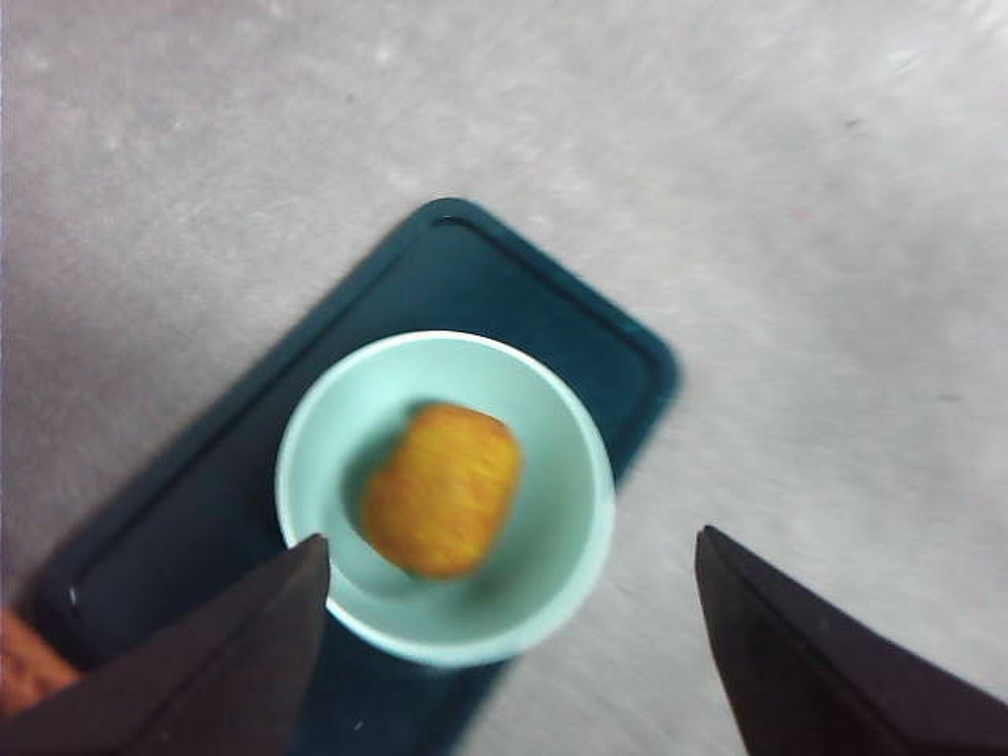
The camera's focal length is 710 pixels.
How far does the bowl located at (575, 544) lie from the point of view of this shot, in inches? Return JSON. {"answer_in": 10.8}
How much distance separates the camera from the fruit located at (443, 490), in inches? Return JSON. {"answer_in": 10.8}
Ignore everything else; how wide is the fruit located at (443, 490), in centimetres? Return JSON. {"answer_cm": 5.3}
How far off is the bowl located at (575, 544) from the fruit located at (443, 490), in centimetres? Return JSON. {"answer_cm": 5.5}
